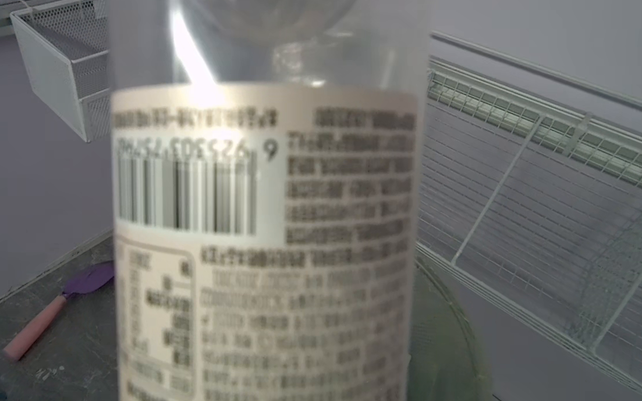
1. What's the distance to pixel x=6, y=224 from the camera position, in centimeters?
54.4
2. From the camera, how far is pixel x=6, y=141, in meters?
0.494
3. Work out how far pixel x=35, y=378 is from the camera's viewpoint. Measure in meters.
0.498
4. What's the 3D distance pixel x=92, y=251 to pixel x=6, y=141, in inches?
9.5
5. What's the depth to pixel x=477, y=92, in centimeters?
44.4
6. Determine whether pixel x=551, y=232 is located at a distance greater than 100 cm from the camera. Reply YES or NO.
NO
